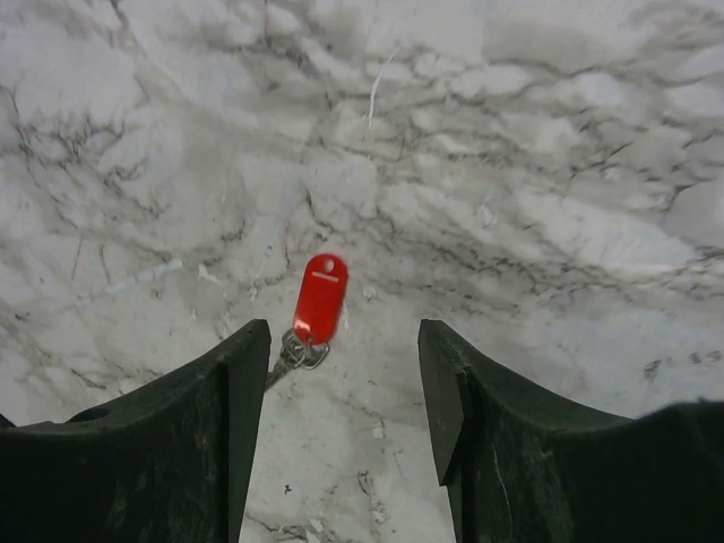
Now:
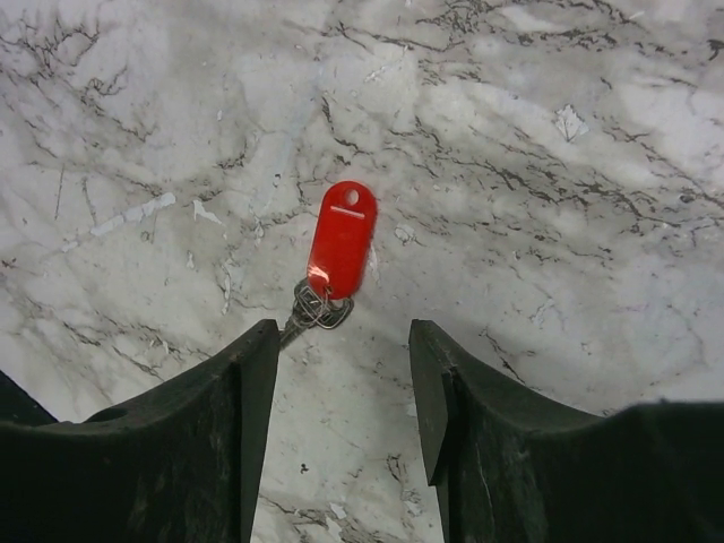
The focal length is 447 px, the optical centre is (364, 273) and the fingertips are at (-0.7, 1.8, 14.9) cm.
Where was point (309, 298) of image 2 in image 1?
[294, 344]
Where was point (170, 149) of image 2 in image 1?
[180, 224]
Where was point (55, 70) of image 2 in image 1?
[83, 158]
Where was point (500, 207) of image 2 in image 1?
[439, 274]
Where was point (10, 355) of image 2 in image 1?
[15, 400]
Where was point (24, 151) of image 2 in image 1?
[47, 221]
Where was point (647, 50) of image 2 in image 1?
[532, 169]
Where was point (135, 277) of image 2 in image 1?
[142, 328]
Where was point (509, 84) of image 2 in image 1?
[442, 187]
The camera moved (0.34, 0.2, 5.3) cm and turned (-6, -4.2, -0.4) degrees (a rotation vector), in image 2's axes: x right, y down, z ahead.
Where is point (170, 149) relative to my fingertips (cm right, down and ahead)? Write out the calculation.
Match in image 1: (180, 224)
Lens distortion: small
Corrected for the turn = (180, 224) rotated by (6, 4.2, 0.4) degrees = (215, 177)
Shift in x = 215 - 170 = 45 px
Pixels from centre = 215 - 364 = -149 px
Depth = (focal length * move right - pixels from centre * move ahead) / shift = (447 * 0.34 - (-149) * 5.3) / 45 = (151.98 - (-789.7)) / 45 = 941.68 / 45 = 20.9 cm
Right of the camera = (x - centre x) * depth / focal length = (170 - 364) * 20.9 / 447 = -9.1 cm
Down from the camera = (y - centre y) * depth / focal length = (149 - 273) * 20.9 / 447 = -5.8 cm
From the fingertips = (right, down, depth) - fingertips = (-9.1, -5.8, 20.9) - (-0.7, 1.8, 14.9) = (-8.4, -7.6, 6.0) cm
Would the fingertips close on that exact spot? no
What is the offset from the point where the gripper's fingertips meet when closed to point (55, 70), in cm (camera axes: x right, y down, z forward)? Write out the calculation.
Match in image 1: (83, 158)
Lens distortion: small
Corrected for the turn = (83, 158) rotated by (6, 4.2, 0.4) degrees = (120, 111)
Shift in x = 120 - 55 = 65 px
Pixels from centre = 120 - 364 = -244 px
Depth = (focal length * move right - pixels from centre * move ahead) / shift = (447 * 0.34 - (-244) * 5.3) / 65 = (151.98 - (-1293.2)) / 65 = 1445.18 / 65 = 22.2 cm
Right of the camera: about -15.5 cm
Down from the camera: about -10.2 cm
From the fingertips = (right, down, depth) - fingertips = (-15.5, -10.2, 22.2) - (-0.7, 1.8, 14.9) = (-14.8, -12.0, 7.3) cm
Would the fingertips close on that exact spot? no
